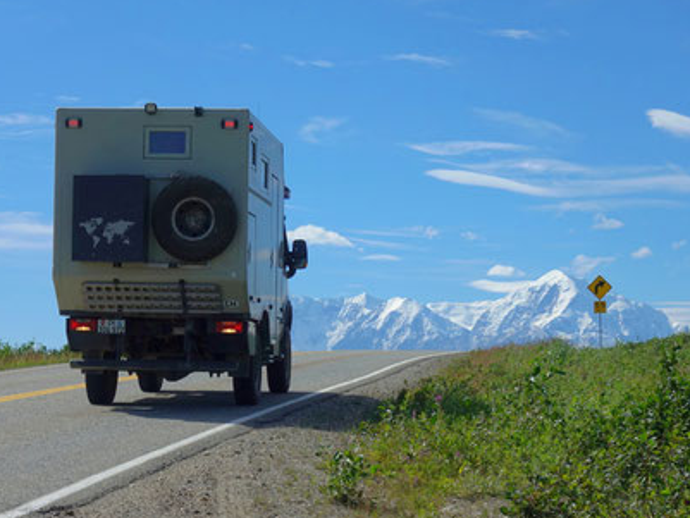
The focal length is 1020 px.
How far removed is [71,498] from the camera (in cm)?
750

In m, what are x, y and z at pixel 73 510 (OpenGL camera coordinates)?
(-1.93, -1.78, -7.13)

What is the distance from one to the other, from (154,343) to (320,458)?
205 inches

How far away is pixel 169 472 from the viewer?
8936 mm

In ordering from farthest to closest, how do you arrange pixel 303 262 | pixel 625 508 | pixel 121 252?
pixel 303 262 > pixel 121 252 > pixel 625 508

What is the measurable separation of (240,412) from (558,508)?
24.8 feet

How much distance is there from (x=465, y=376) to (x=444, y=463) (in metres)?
13.0

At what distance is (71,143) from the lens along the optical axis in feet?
46.1

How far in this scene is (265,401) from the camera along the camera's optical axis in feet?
51.6

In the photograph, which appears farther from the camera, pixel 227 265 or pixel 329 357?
pixel 329 357

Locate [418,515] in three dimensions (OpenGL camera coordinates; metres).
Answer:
(0.51, -1.78, -7.10)

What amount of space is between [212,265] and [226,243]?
374mm

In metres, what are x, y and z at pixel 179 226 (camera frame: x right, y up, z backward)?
(-2.25, 0.45, -13.81)

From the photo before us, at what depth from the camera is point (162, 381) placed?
18177mm

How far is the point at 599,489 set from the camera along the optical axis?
7011mm

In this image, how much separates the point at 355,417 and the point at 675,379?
211 inches

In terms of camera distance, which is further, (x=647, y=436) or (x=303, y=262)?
(x=303, y=262)

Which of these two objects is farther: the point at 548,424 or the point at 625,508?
the point at 548,424

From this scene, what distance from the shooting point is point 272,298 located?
52.9ft

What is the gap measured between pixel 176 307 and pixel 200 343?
25.3 inches

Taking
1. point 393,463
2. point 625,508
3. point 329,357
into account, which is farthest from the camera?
point 329,357

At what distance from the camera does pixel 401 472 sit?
28.7 feet

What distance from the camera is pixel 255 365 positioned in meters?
14.8
